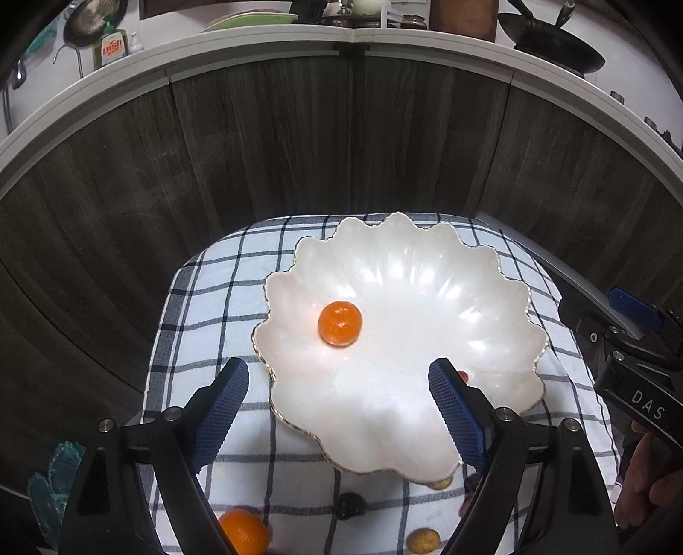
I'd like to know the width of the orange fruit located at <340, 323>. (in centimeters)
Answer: 4.4 centimeters
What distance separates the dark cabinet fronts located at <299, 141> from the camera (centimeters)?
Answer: 53.2 centimeters
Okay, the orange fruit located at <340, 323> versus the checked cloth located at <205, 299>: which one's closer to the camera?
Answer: The orange fruit
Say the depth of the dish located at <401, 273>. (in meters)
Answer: 0.319 meters
